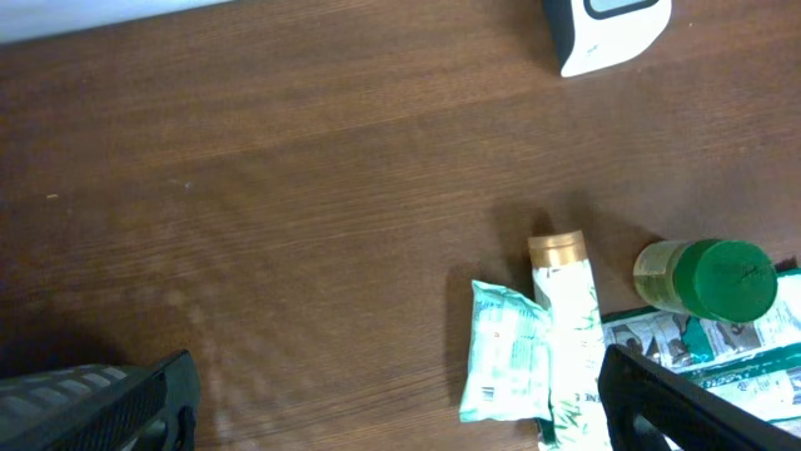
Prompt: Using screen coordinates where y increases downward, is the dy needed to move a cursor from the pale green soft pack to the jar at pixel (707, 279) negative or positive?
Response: negative

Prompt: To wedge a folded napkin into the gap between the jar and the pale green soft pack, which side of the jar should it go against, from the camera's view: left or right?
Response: left

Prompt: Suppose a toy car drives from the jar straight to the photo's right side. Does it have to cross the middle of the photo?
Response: no

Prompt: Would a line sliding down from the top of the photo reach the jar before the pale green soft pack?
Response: yes

